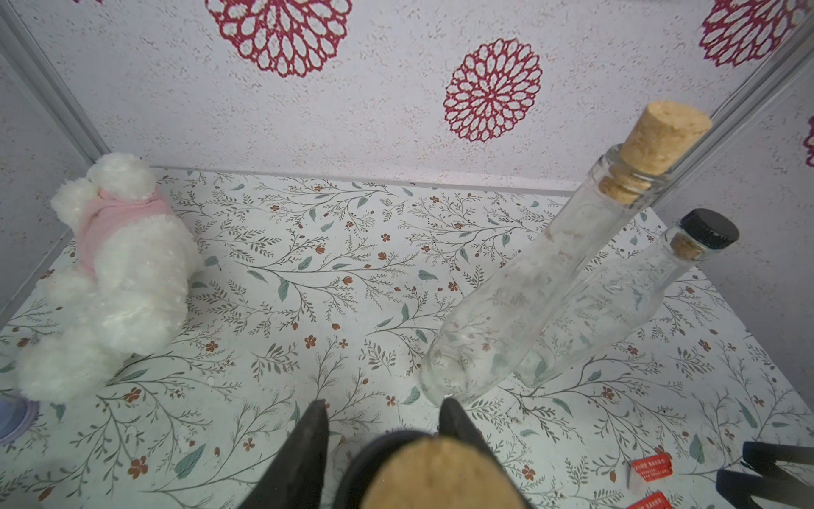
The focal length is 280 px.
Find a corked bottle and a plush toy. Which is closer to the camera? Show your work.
Corked bottle: at (490, 329), depth ≈ 23.3 cm
Plush toy: at (120, 294), depth ≈ 28.1 cm
Depths: 23.3 < 28.1
Answer: corked bottle
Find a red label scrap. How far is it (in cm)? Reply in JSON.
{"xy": [654, 467], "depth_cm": 34.7}
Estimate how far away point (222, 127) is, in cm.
53.8
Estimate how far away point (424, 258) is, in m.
0.491
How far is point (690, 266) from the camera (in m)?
0.217
